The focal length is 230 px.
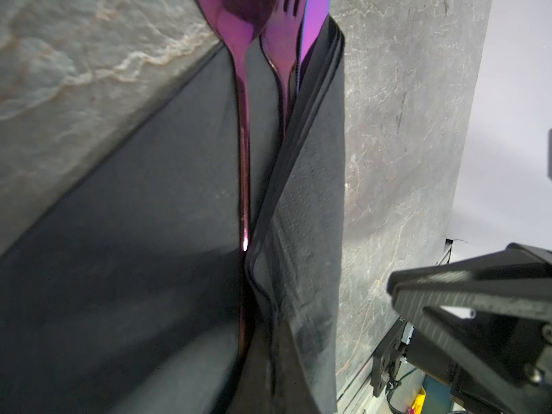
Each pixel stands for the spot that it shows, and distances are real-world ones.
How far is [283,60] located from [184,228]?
3.15 inches

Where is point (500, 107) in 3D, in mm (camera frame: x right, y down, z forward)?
(429, -178, 458)

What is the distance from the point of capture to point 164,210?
0.081 metres

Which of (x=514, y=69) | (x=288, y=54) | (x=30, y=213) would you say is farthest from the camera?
(x=514, y=69)

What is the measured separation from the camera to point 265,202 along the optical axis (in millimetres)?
112

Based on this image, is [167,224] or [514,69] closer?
[167,224]

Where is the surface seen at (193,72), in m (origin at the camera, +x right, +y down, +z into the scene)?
(-0.029, -0.044, 0.080)

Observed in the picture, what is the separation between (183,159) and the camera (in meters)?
0.082

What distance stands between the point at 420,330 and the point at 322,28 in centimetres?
16.1

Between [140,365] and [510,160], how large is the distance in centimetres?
64.5

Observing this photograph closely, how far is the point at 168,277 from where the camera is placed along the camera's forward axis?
0.283ft

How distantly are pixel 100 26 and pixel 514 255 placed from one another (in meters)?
0.223

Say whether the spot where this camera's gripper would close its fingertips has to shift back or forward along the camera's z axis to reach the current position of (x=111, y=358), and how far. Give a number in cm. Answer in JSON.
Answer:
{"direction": "back", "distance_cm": 1.8}

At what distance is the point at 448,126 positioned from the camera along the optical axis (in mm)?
356

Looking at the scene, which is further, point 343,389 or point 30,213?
point 343,389

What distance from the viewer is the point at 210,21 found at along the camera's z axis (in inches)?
3.16

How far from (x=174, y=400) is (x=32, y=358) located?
57 mm

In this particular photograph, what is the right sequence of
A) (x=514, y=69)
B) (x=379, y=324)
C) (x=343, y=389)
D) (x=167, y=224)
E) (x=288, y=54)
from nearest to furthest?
(x=167, y=224) → (x=288, y=54) → (x=343, y=389) → (x=379, y=324) → (x=514, y=69)

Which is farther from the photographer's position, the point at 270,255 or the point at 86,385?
the point at 270,255

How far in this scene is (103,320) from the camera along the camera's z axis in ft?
0.239

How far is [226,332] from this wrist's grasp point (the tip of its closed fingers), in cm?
2.7

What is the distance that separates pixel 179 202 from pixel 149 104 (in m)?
0.032

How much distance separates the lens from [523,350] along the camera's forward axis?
12.1cm

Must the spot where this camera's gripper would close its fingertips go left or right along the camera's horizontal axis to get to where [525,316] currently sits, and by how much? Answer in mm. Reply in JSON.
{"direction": "right", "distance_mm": 119}

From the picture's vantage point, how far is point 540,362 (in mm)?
114

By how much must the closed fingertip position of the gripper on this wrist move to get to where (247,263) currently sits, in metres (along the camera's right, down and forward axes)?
(-0.009, -0.025, 0.015)

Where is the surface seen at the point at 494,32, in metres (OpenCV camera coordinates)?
(0.406, -0.304, 0.442)
